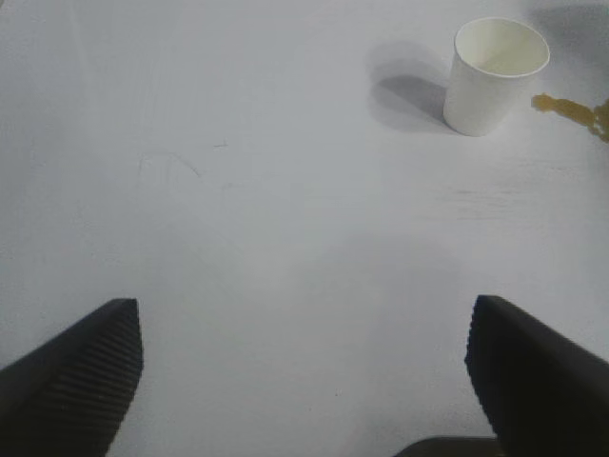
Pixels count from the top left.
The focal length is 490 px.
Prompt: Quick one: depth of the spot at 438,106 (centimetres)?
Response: 46.8

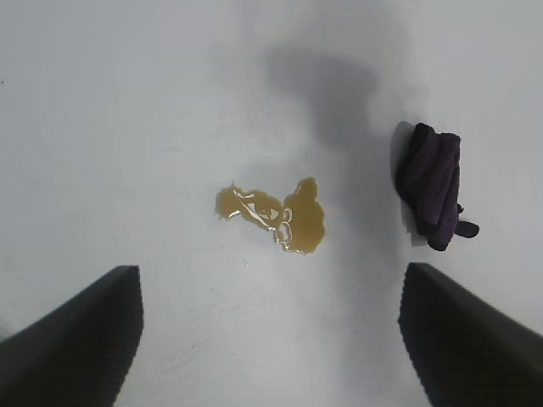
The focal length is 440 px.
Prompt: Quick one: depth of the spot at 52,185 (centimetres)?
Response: 25.1

